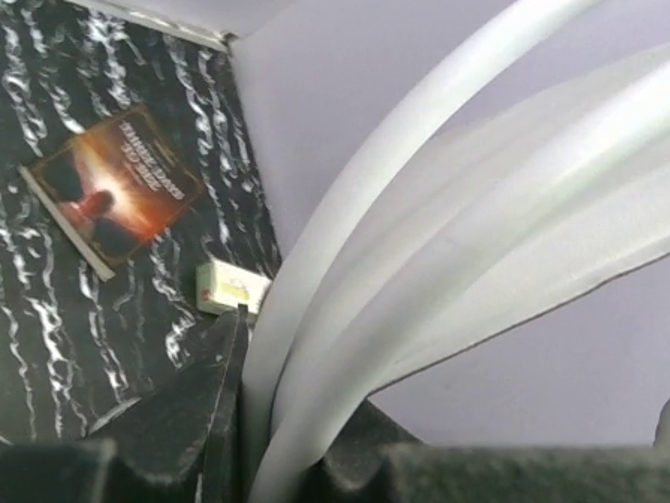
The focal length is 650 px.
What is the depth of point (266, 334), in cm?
9.6
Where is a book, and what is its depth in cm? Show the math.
Position in the image: (115, 186)
Endpoints: (76, 133), (154, 236)
Span in pixels = sqrt((154 - 76)**2 + (236 - 133)**2) = 129 px
Actual span ~ 14.5 cm
Distance = focal length * actual span / span in pixels = 650 * 14.5 / 129 = 73.1 cm
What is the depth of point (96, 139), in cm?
74.6
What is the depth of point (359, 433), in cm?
8.1
